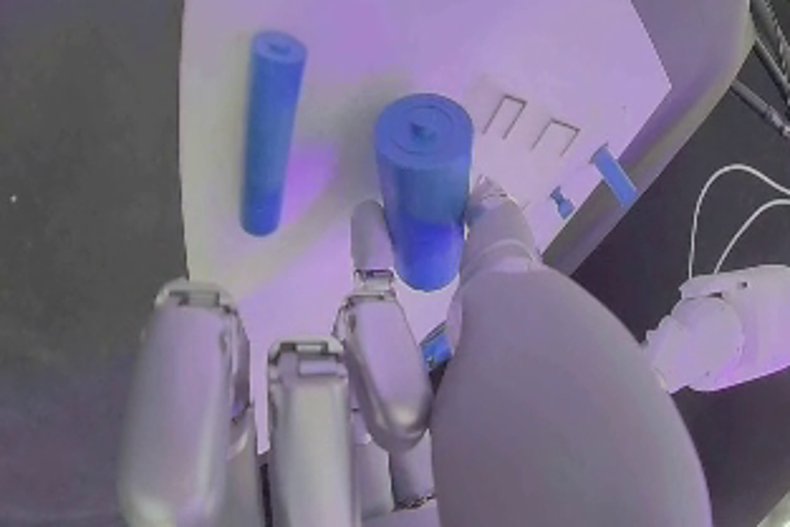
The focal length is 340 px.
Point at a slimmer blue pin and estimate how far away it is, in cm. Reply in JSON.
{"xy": [268, 127], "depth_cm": 7.6}
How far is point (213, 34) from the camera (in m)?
0.061
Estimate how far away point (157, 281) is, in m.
0.097
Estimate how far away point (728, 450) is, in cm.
82.5
